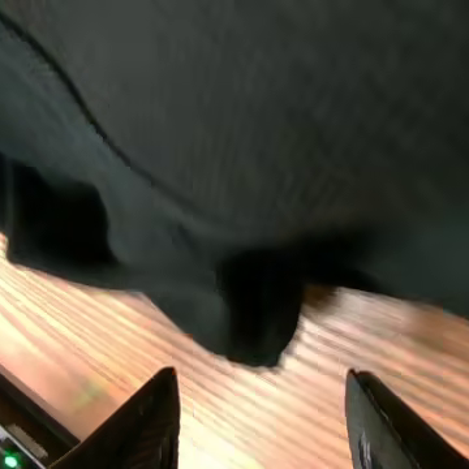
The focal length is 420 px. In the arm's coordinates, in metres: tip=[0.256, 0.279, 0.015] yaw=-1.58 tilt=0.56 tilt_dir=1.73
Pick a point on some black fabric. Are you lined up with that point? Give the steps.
Black fabric: pixel (240, 150)
Spot straight below the gripper: (327, 317)
Offset right in the image ≈ -0.024 m
Offset up in the image ≈ 0.044 m
Image right, in the arm's axes = (cos(yaw), sin(yaw)) = (cos(-1.58), sin(-1.58)) = (-0.009, -1.000)
Image up, in the arm's axes = (-sin(yaw), cos(yaw)) = (1.000, -0.009)
Move = offset right × image right + offset up × image up = -0.024 × (-0.009, -1.000) + 0.044 × (1.000, -0.009) = (0.044, 0.024) m
Goal = tip + move = (0.256, 0.279) + (0.044, 0.024) = (0.300, 0.303) m
Length of the move = √(0.044² + 0.024²) = 0.050 m
Lined up (within 0.02 m)? 0.050 ≥ 0.02, so no
